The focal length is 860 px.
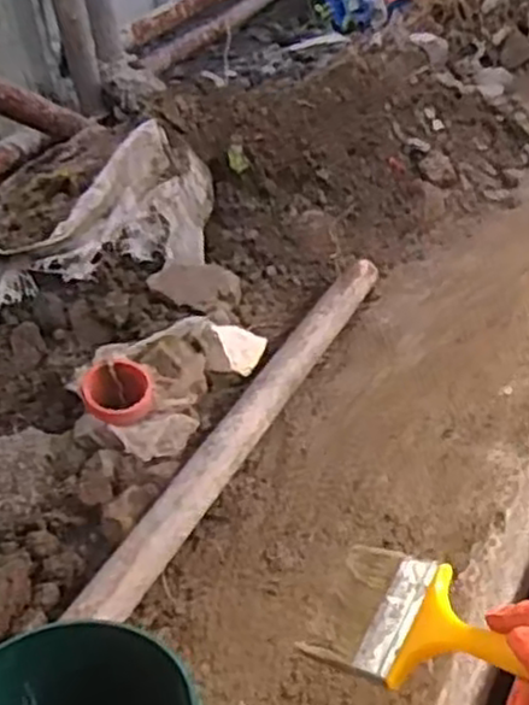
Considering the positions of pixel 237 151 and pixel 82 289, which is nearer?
pixel 82 289

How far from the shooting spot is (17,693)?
22.87 inches

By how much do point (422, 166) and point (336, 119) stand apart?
0.525ft

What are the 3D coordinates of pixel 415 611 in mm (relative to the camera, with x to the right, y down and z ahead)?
(106, 183, 582)

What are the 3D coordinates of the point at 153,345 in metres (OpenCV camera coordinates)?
(-0.131, -0.006, 1.048)

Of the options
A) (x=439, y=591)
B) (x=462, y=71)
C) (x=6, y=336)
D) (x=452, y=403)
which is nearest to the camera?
(x=439, y=591)

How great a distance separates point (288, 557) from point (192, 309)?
1.348ft

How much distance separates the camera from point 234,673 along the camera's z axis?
2.512ft

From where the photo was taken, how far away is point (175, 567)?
86.7 centimetres

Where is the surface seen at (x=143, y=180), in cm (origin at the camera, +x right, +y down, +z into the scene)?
(-16.4, -23.5, 123.4)

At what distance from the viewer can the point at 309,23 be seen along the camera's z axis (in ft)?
7.217

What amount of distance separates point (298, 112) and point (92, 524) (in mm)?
779

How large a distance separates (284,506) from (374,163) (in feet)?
2.289

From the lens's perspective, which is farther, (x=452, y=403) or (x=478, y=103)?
(x=478, y=103)

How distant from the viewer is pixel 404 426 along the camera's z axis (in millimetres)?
1017

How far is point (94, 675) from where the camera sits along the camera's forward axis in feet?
2.060

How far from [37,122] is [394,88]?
0.594 meters

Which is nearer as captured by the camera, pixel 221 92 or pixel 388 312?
pixel 388 312

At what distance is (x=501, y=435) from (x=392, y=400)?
0.492 feet

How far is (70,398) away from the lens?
40.85 inches

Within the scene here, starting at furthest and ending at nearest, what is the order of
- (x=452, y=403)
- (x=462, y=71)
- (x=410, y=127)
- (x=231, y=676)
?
(x=462, y=71) > (x=410, y=127) > (x=452, y=403) > (x=231, y=676)

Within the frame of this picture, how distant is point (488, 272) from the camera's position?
4.162ft

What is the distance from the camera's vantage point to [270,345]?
1.135m
